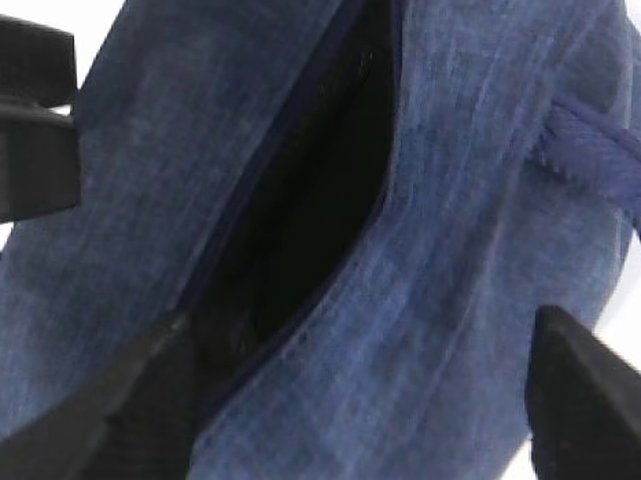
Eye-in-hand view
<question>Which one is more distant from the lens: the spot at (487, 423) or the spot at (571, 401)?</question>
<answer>spot at (487, 423)</answer>
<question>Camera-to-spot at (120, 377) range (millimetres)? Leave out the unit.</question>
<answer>95</answer>
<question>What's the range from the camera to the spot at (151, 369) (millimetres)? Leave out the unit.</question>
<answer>99</answer>
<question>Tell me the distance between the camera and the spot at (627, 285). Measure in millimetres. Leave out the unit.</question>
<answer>288</answer>
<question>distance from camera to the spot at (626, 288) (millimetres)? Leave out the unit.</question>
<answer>288</answer>
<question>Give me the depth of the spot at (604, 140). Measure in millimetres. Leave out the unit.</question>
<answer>143</answer>
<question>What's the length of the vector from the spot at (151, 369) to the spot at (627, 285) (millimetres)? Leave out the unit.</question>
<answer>247</answer>
